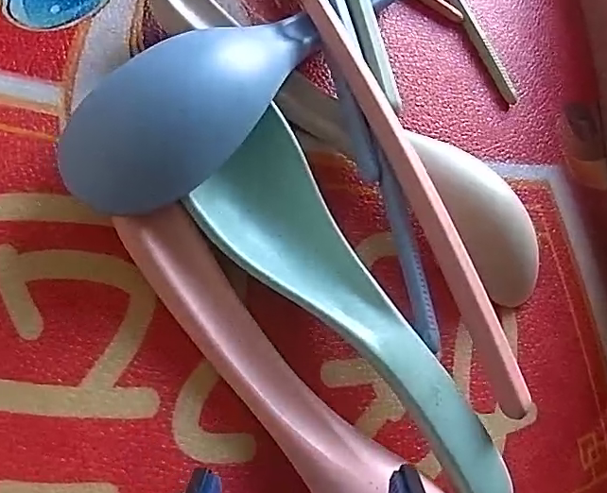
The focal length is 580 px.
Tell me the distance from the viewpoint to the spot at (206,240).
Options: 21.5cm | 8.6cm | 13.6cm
13.6cm
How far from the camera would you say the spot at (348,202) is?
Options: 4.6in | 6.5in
6.5in
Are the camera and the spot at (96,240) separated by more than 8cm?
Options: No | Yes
Yes
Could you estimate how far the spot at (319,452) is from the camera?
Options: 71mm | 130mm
130mm
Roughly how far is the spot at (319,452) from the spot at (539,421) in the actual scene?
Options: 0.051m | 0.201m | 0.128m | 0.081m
0.081m
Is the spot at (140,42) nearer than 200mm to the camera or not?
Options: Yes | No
Yes
